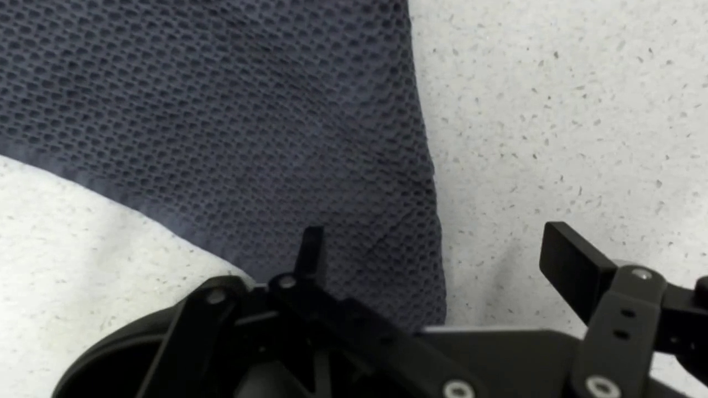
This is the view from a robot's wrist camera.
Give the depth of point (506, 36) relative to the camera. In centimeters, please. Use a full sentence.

The estimated depth of point (506, 36) from the camera is 16.6 cm.

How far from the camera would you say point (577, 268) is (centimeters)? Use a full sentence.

The camera sees point (577, 268) at a depth of 13.3 cm.

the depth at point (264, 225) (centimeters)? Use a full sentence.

Point (264, 225) lies at roughly 18.6 cm from the camera.

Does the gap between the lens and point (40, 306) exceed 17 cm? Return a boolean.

True

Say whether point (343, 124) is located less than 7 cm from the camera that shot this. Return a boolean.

False

